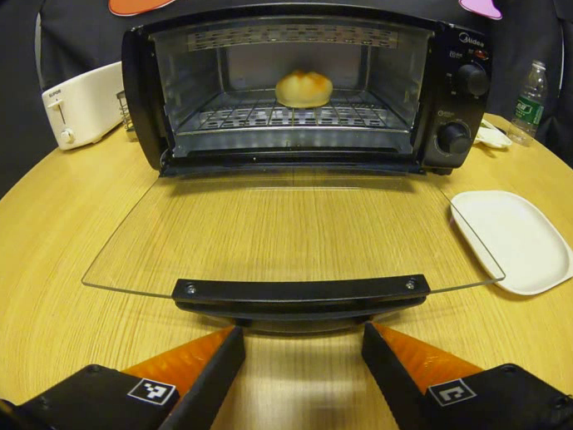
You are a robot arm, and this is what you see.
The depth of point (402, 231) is 19.5 cm.
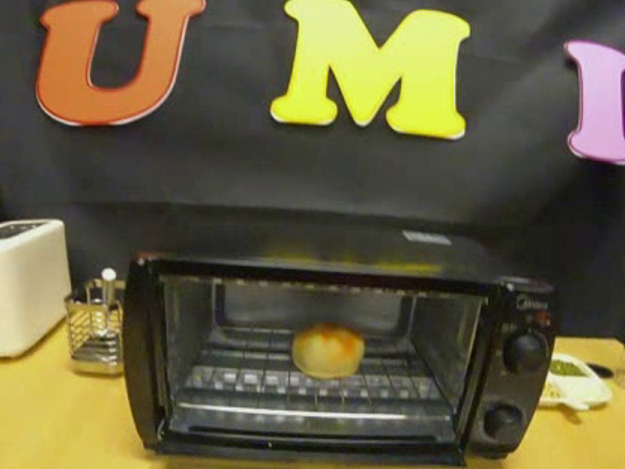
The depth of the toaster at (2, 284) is 45.8 cm.
